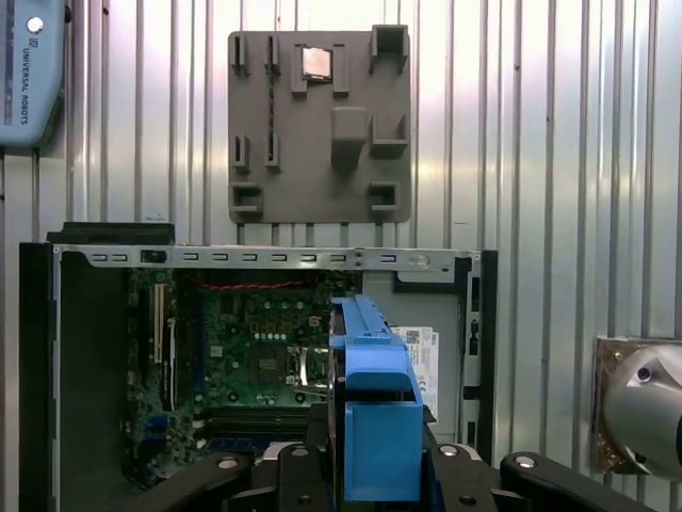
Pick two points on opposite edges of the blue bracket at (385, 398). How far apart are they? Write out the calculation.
Real span ~ 2.1 cm
Edge pixels: (345, 402), (420, 395)
Span in the image = sqrt((420 - 345)**2 + (402 - 395)**2) = 75 px
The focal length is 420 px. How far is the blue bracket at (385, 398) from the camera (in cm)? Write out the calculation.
Distance = focal length * real span / span in the image = 420 * 2.1 / 75 = 11.8 cm
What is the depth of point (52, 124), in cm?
48.4
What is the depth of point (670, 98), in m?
0.495
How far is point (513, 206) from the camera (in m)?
0.497
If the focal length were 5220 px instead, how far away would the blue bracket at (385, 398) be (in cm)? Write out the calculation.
Distance = focal length * real span / span in the image = 5220 * 2.1 / 75 = 146.2 cm
